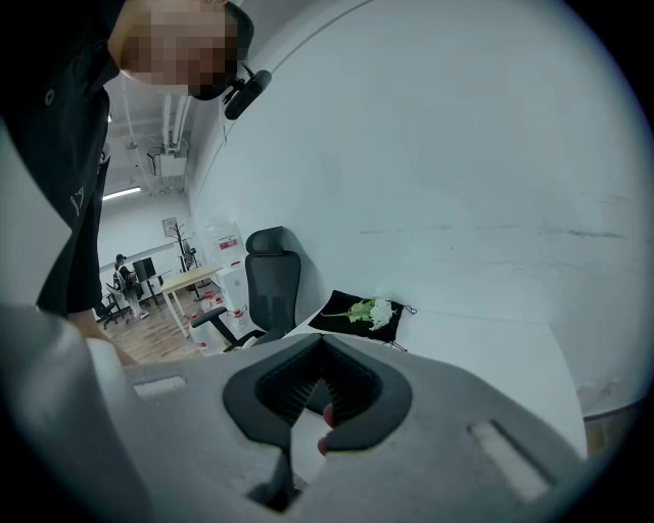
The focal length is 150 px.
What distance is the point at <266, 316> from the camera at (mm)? 965 mm.
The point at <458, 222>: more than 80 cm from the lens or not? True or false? False.
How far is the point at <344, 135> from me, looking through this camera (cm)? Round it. 51 cm.
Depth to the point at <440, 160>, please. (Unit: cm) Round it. 35 cm.
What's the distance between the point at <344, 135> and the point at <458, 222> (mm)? 508 mm.
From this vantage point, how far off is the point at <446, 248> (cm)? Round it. 42 cm.
